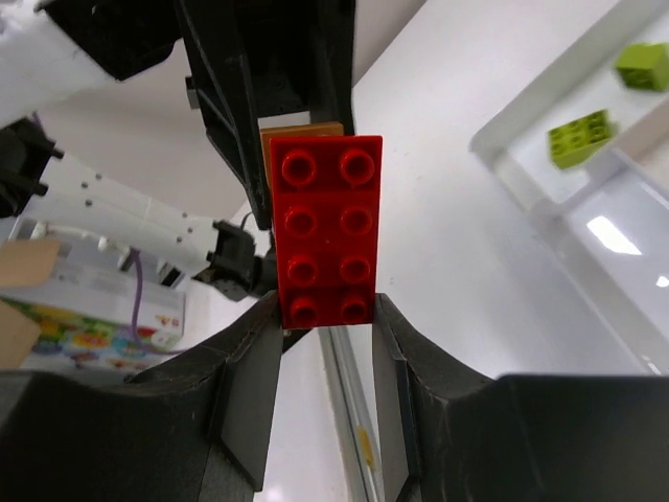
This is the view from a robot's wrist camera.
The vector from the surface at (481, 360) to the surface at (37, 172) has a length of 45.6 cm.
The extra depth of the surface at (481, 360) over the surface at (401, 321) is 24.5 cm.
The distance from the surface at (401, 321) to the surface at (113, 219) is 42.3 cm.
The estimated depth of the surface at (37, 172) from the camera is 39.7 cm.
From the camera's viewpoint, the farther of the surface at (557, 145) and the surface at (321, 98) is the surface at (557, 145).
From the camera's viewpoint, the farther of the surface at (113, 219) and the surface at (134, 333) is the surface at (134, 333).
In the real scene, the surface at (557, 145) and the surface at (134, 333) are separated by 75.7 cm, point to point.
